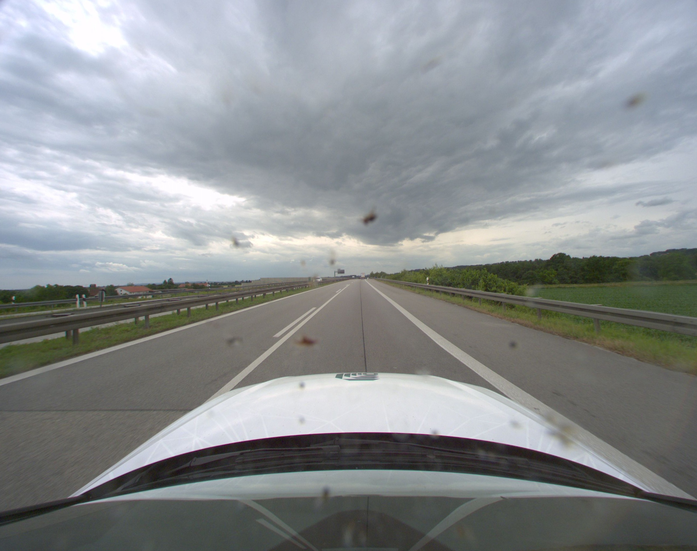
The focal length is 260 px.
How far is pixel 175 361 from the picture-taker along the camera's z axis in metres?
4.81

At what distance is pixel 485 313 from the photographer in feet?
32.4

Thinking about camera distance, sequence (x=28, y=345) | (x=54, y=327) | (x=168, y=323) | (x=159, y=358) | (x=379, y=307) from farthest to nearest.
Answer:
1. (x=379, y=307)
2. (x=168, y=323)
3. (x=28, y=345)
4. (x=54, y=327)
5. (x=159, y=358)

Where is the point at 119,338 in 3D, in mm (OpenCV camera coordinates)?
(-5776, 1583, 6437)

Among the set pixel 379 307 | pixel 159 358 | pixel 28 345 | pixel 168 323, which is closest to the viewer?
pixel 159 358

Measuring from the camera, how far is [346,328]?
7.64m

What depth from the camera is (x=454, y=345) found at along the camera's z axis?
5.58 m

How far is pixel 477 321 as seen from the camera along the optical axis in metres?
8.31

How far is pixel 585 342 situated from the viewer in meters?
5.61

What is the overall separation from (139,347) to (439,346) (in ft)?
21.9

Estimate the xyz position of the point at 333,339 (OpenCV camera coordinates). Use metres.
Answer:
(-0.48, 1.56, 6.35)

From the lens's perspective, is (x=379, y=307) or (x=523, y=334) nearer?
(x=523, y=334)

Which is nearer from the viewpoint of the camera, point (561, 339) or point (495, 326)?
point (561, 339)

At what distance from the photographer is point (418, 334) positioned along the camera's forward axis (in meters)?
6.65

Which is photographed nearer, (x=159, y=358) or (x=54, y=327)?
(x=159, y=358)

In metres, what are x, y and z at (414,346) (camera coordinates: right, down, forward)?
(1.32, 1.53, 5.58)

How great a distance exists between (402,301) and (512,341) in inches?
365

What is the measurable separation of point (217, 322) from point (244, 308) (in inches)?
157

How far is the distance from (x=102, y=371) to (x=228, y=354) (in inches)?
74.1

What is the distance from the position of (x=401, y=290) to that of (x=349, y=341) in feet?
67.3

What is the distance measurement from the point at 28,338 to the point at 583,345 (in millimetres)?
10890

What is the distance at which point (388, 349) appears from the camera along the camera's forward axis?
17.6ft

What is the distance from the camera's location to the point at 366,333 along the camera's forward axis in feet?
22.7
